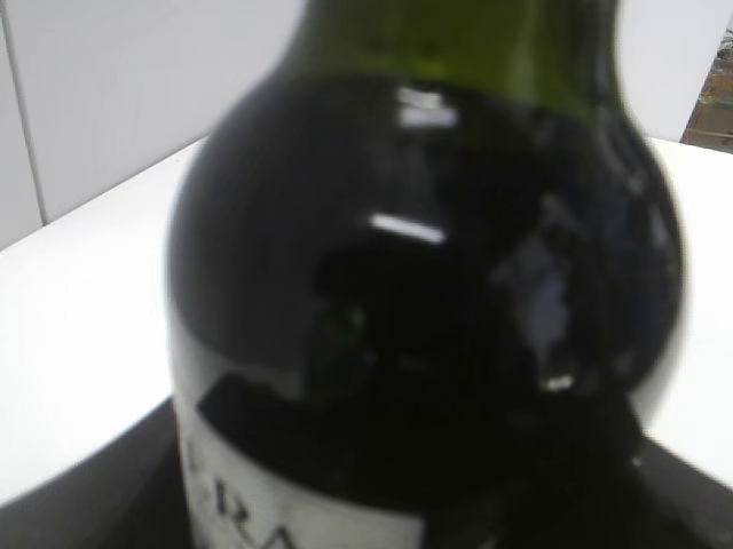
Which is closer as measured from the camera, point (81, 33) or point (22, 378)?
point (22, 378)

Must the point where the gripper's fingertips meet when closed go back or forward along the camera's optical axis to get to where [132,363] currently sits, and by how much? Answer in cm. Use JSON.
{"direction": "forward", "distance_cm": 12.7}

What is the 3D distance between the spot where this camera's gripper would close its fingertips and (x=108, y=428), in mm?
144

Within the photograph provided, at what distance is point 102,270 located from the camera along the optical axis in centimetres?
30.1

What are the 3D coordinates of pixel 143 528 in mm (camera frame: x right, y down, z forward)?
(-29, 35, 73)

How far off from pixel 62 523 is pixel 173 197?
32.3 centimetres

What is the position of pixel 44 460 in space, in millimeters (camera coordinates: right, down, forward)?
(-116, 72, 201)

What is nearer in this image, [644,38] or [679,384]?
[679,384]

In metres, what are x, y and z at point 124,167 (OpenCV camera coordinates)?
(-0.170, -0.063, 0.392)

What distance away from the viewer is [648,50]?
20.86 inches

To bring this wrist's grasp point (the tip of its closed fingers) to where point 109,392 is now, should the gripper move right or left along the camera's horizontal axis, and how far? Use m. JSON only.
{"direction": "left", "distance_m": 0.108}

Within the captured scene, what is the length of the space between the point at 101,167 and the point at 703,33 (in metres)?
0.502

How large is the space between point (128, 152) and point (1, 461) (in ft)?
0.802

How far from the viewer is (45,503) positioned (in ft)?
0.228

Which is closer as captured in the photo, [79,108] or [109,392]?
[109,392]

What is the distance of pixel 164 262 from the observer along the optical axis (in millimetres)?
304

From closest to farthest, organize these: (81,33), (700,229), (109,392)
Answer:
(109,392)
(81,33)
(700,229)

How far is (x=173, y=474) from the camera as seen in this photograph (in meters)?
0.084

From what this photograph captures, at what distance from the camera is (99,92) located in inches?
13.86

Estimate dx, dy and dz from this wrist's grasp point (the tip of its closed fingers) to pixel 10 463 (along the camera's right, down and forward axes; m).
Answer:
(-0.128, 0.040, 0.078)

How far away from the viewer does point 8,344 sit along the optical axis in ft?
0.814

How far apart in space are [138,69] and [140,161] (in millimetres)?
64

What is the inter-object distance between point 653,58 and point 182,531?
579mm

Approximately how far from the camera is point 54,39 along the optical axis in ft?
1.018

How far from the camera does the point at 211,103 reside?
1.570 ft

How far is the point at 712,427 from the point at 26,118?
371 millimetres

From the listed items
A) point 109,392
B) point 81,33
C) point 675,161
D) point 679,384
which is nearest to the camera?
point 109,392
